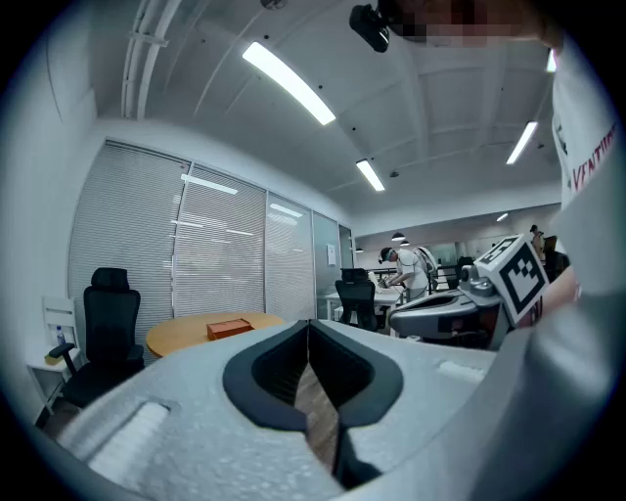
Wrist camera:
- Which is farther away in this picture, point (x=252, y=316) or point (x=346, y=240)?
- point (x=346, y=240)
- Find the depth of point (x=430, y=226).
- 11.9 feet
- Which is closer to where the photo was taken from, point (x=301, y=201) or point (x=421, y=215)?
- point (x=301, y=201)
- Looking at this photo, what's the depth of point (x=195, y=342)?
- 2.0 feet
